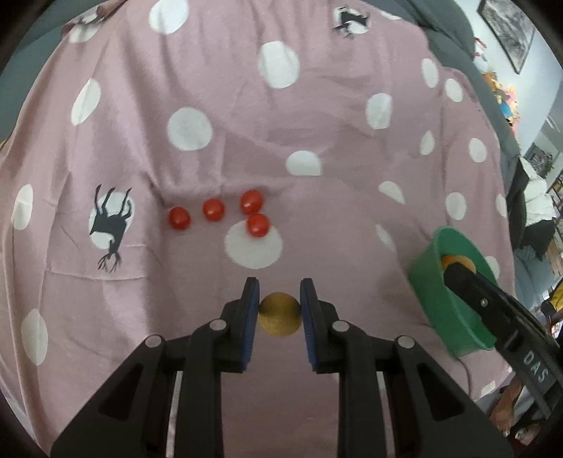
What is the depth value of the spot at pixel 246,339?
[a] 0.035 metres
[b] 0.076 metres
b
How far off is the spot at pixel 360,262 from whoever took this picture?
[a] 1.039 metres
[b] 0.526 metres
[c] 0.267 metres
c
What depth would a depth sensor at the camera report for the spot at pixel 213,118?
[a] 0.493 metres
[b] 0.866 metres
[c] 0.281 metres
c
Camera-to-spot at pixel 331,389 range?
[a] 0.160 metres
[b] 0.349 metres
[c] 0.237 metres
a
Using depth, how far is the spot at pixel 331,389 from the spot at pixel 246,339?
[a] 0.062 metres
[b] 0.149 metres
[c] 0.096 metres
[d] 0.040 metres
b
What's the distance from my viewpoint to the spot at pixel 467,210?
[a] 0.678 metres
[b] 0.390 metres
b
